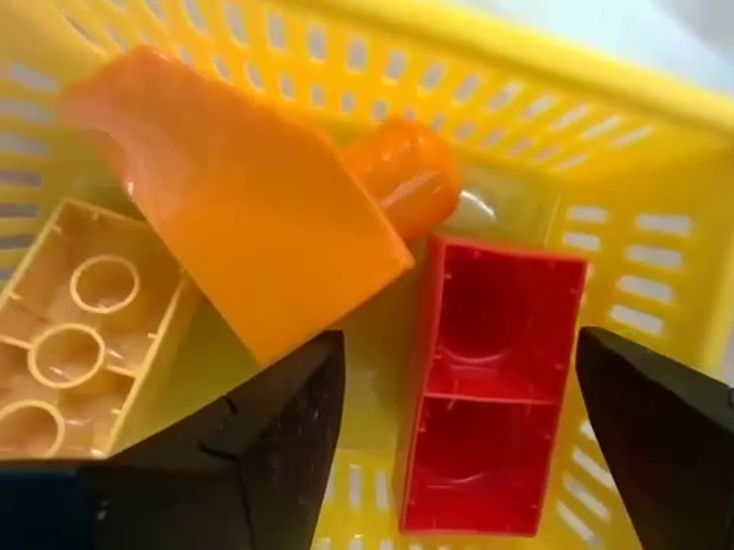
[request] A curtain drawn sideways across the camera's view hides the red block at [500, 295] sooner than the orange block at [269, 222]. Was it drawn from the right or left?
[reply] right
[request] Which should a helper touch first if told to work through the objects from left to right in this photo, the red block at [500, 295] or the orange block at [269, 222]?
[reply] the orange block
